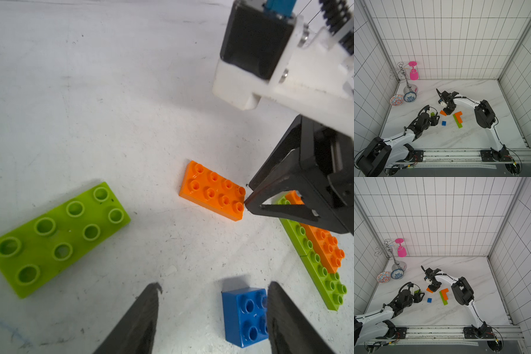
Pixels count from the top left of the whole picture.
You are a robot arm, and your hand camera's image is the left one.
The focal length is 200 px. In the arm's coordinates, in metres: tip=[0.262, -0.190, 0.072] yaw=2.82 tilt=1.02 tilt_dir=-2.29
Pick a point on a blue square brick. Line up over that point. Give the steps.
Blue square brick: at (244, 315)
Spot straight below the gripper: (158, 285)
Offset right in the image ≈ 0.060 m
Offset up in the image ≈ -0.020 m
Image right, in the arm's axes = (cos(yaw), sin(yaw)) = (cos(2.82), sin(2.82)) = (-0.949, 0.316)
Image up, in the arm's axes = (-sin(yaw), cos(yaw)) = (-0.316, -0.949)
Move = offset right · image right + offset up · image up = 0.060 · (-0.949, 0.316) + (-0.020) · (-0.316, -0.949) = (-0.051, 0.038) m
Target = tip + move = (0.262, -0.190) + (-0.051, 0.038) = (0.211, -0.152) m
Distance to move = √((-0.051)² + 0.038²) = 0.064 m
Lined up before the move (within 0.02 m)? 0.064 ≥ 0.02, so no
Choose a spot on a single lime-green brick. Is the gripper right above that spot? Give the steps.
Single lime-green brick: at (56, 239)
Spot straight below the gripper: (158, 285)
Offset right in the image ≈ -0.066 m
Offset up in the image ≈ 0.023 m
Image right, in the arm's axes = (cos(yaw), sin(yaw)) = (cos(2.82), sin(2.82)) = (-0.949, 0.316)
Image up, in the arm's axes = (-sin(yaw), cos(yaw)) = (-0.316, -0.949)
Move = offset right · image right + offset up · image up = -0.066 · (-0.949, 0.316) + 0.023 · (-0.316, -0.949) = (0.055, -0.043) m
Target = tip + move = (0.262, -0.190) + (0.055, -0.043) = (0.317, -0.233) m
Distance to move = √(0.055² + (-0.043)²) = 0.070 m
Lined up (within 0.02 m)? 0.070 ≥ 0.02, so no
